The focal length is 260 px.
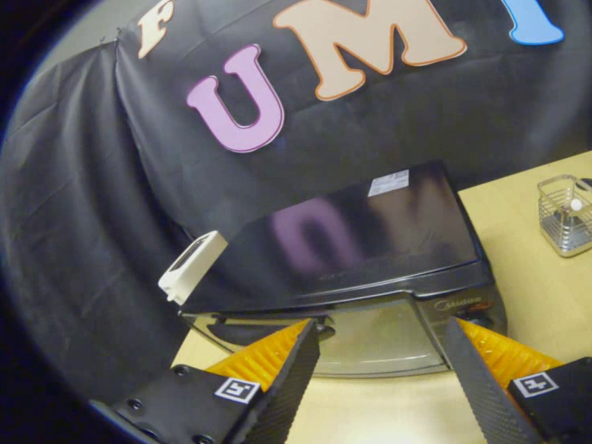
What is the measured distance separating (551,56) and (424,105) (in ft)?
1.18

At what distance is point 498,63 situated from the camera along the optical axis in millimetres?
331

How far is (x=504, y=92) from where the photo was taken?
1.193ft

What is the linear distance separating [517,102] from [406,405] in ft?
2.20

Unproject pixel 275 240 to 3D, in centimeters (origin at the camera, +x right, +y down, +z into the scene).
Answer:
(-2.4, 2.4, 31.1)

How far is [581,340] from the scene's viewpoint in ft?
0.40

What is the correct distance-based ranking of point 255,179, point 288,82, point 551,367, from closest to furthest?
point 551,367
point 288,82
point 255,179

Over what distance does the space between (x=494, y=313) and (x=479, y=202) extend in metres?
0.42

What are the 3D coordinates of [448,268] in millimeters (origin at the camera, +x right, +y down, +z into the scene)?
(85, 32, 130)

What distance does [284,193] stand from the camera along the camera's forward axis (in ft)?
2.52

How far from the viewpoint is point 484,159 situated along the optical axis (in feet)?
1.56

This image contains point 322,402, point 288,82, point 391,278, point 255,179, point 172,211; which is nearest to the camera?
point 391,278

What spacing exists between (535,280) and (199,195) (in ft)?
3.14

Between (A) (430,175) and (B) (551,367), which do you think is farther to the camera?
(A) (430,175)

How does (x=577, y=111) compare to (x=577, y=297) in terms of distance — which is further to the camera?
(x=577, y=111)

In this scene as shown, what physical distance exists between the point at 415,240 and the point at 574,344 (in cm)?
24.3

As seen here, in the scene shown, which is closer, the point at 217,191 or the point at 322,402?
the point at 322,402

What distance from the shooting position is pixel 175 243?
1006 mm

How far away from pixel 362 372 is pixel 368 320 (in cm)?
13.5

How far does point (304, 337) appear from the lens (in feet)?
0.41

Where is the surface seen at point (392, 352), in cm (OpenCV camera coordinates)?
(7.0, 12.5, 18.2)

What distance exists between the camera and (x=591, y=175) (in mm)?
267

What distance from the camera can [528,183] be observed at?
38.9 cm
